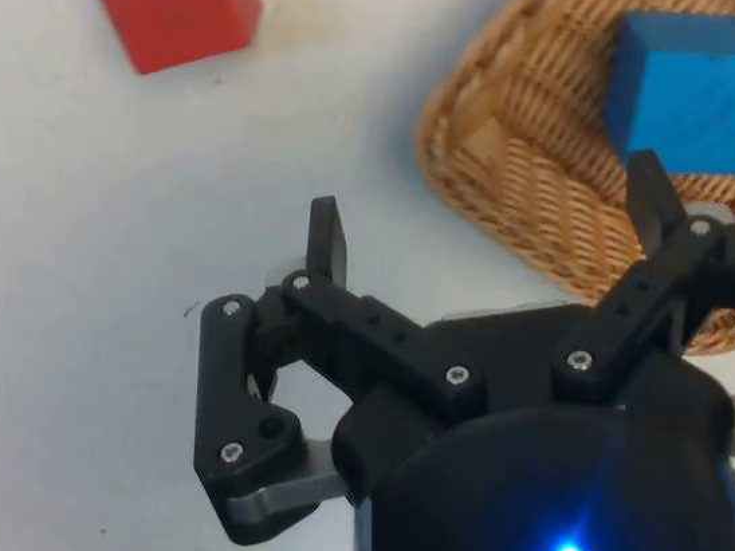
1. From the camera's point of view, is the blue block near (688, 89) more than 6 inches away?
yes
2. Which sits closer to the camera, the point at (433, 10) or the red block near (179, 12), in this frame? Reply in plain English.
The red block near (179, 12) is in front.
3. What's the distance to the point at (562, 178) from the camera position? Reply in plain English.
Depth: 15.4 inches.
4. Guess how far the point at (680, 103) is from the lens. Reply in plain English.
The depth is 12.4 inches.
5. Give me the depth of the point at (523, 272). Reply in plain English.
Estimated at 17.4 inches.
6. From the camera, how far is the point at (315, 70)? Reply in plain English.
It's roughly 14.9 inches from the lens.
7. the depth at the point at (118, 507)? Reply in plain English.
Depth: 22.0 inches.
